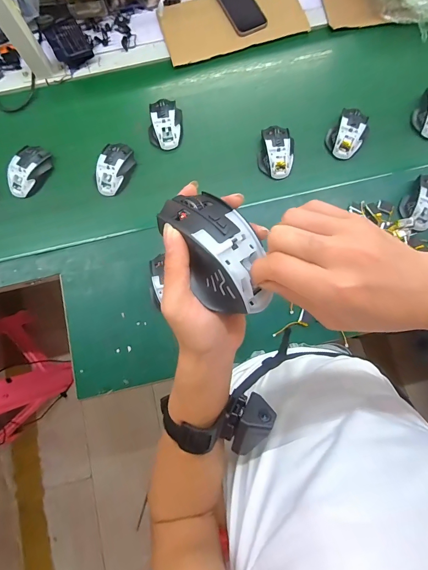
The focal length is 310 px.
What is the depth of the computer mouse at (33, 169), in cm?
67.6
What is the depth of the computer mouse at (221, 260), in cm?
24.7
